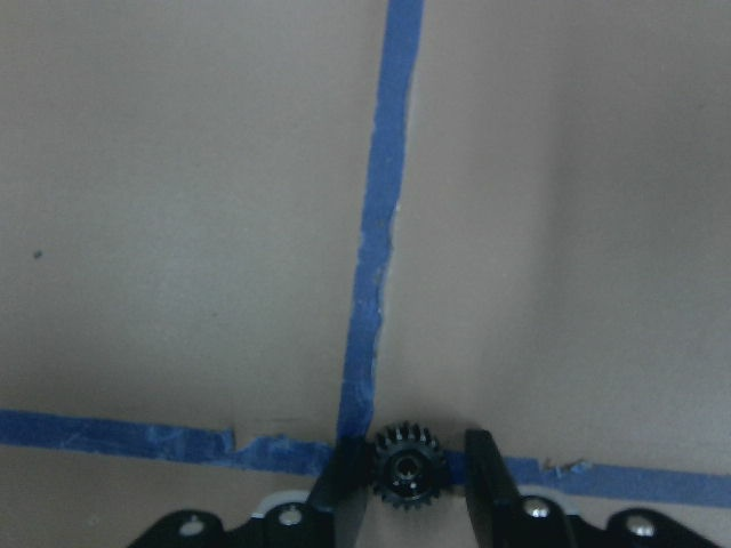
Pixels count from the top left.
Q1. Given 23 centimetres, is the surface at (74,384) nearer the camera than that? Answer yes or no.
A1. yes

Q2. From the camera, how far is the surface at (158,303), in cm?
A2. 14.9 centimetres

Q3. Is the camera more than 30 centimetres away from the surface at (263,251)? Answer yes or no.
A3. no

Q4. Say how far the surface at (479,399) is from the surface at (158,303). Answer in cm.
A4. 9.6 centimetres

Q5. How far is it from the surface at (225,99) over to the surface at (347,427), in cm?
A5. 9.9 centimetres

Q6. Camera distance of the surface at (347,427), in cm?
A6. 15.3 centimetres

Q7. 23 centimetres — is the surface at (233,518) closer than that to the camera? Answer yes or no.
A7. yes

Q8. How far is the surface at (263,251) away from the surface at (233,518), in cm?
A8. 7.7 centimetres

